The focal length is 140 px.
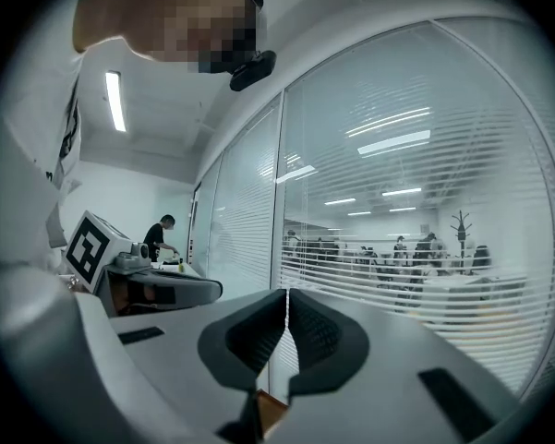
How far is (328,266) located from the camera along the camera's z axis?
447 mm

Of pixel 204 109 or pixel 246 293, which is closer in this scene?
pixel 246 293

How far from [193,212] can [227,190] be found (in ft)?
7.502

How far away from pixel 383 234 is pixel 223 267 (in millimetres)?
1091

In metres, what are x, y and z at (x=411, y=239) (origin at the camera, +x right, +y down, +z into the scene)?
(0.348, 0.046, 0.271)

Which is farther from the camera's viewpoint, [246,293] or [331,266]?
[246,293]

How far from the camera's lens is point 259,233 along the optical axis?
2.428 feet

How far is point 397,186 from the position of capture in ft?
1.012

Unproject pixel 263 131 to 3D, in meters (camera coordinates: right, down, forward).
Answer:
(-0.107, -0.652, 0.904)

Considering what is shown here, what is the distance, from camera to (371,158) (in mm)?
369

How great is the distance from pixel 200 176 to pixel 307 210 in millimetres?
2654

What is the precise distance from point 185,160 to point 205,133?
86.6 centimetres

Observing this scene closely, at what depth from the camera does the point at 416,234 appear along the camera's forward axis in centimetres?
26.3

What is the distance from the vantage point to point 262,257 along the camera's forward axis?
69.1cm

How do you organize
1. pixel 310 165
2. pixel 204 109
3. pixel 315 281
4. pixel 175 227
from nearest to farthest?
pixel 315 281
pixel 310 165
pixel 204 109
pixel 175 227

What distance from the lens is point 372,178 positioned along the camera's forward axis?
366mm

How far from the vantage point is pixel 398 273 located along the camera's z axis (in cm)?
28.3

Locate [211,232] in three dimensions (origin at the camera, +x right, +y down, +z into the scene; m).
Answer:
(-0.712, 0.108, 1.426)

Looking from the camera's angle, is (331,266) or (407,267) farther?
(331,266)

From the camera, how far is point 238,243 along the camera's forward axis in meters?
0.909

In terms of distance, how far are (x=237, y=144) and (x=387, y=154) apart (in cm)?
130.3

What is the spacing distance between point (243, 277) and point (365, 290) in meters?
0.684

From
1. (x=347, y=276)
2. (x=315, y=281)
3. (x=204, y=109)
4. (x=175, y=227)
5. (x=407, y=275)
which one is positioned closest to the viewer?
(x=407, y=275)
